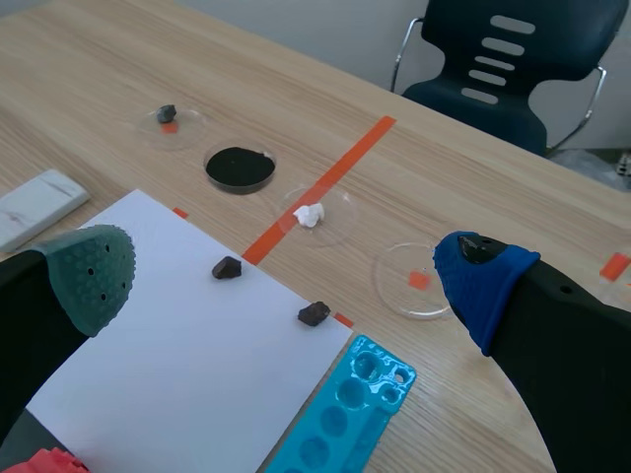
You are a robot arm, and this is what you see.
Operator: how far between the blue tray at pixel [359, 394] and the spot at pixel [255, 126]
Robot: They're about 395mm apart.
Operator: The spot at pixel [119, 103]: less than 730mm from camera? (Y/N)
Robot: Y
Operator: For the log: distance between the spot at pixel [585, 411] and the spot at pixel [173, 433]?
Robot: Around 310mm, point to point.
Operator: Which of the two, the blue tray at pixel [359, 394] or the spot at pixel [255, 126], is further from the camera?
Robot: The spot at pixel [255, 126] is deeper.
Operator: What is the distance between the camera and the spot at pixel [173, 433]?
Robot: Close to 300mm.
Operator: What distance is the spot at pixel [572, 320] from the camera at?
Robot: 71mm or so.
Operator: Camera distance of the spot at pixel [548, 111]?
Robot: Looks like 1350mm.
